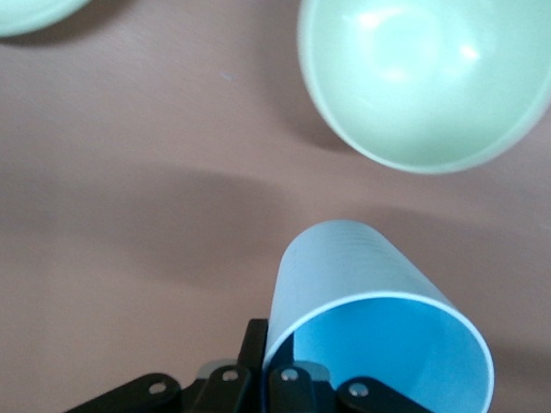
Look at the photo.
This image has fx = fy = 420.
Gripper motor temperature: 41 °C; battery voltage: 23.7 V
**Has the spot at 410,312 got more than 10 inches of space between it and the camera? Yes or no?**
no

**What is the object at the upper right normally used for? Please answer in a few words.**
Holding or serving food

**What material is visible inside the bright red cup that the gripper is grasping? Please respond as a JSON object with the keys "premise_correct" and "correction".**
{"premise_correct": false, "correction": "The cup that the gripper is grasping is light blue, not bright red."}

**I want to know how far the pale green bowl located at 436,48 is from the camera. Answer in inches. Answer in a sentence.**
It's roughly 9.8 inches from the lens.

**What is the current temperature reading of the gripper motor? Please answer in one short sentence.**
The gripper motor temperature is 41 °C.

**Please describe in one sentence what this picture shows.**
A black gripper holds a light blue cup above a brownish surface, with a pale green bowl at the upper right and part of another pale green round item at the upper left.

